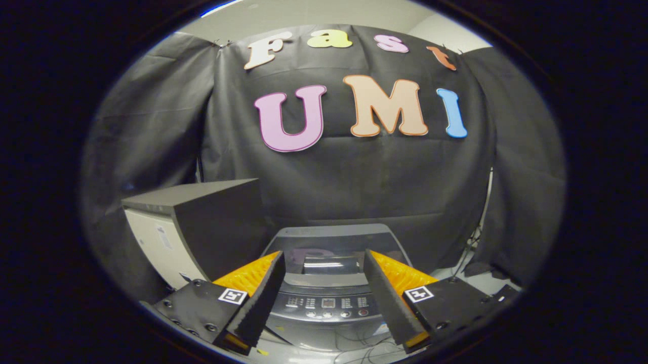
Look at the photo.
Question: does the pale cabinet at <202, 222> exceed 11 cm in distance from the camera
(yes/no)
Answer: yes

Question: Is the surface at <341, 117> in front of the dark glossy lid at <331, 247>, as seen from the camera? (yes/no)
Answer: no

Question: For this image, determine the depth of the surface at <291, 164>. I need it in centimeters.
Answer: It's about 64.5 cm away.

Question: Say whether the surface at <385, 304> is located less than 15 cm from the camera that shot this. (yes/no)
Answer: yes

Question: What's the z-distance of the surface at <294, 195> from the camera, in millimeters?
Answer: The surface at <294, 195> sits about 676 mm away.

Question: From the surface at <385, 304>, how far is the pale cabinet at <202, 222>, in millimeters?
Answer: Best guess: 277 mm.

